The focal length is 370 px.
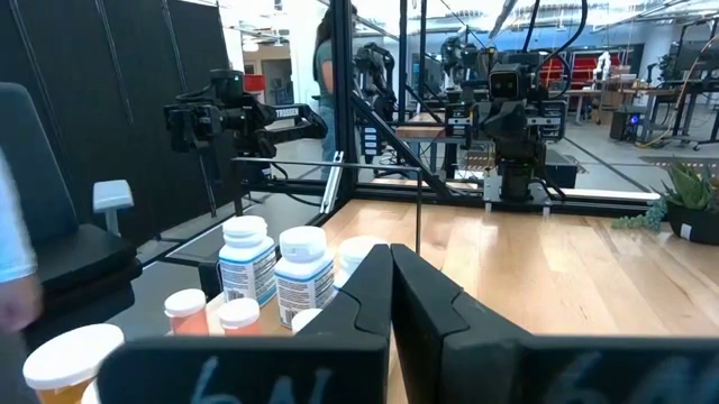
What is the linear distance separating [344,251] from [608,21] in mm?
6440

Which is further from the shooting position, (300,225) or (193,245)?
(193,245)

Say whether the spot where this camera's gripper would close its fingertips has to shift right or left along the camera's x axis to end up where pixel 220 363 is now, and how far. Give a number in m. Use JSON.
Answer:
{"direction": "left", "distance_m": 0.024}

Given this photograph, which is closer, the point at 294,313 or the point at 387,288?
the point at 387,288

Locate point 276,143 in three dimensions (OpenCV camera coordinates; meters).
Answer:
(-0.218, -0.155, 0.979)

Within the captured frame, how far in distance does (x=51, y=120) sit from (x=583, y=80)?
20.331 ft

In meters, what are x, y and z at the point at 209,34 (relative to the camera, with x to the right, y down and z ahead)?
(-1.241, -1.388, 3.024)

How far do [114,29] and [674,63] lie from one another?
6.647 metres

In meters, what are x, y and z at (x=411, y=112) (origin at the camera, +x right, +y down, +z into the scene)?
(0.342, -0.569, 2.362)

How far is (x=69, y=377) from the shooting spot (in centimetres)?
19.4

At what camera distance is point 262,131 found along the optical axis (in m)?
0.892

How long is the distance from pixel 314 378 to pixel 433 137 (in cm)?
206.4

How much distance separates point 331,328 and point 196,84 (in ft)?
10.787

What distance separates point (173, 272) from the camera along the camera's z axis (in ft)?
7.492

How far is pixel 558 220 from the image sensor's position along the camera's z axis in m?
0.675

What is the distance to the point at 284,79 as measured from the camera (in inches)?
181.82

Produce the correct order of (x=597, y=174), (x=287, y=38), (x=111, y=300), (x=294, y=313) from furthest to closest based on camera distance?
(x=287, y=38), (x=597, y=174), (x=111, y=300), (x=294, y=313)

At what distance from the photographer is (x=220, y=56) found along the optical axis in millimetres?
3150

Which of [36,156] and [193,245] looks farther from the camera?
[193,245]

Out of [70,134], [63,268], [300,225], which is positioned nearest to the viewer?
[300,225]

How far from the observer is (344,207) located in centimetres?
79.7

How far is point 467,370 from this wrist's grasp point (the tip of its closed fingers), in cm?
5.8

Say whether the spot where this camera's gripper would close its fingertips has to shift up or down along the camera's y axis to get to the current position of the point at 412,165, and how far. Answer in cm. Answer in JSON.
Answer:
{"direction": "up", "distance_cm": 9.3}

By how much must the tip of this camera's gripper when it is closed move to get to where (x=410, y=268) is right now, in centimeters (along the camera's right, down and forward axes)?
(0.2, -0.2, -2.2)

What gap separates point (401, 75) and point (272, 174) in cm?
167.7

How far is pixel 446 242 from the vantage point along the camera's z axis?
598 millimetres

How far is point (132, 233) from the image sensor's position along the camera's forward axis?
2.532 meters
